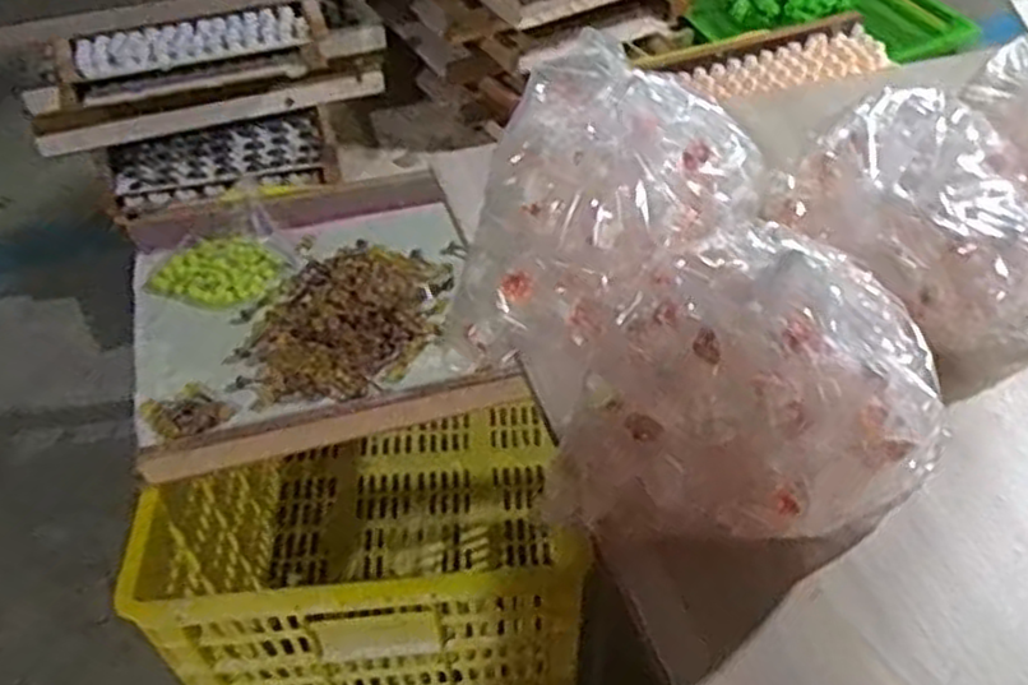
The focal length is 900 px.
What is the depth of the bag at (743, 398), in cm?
52.1
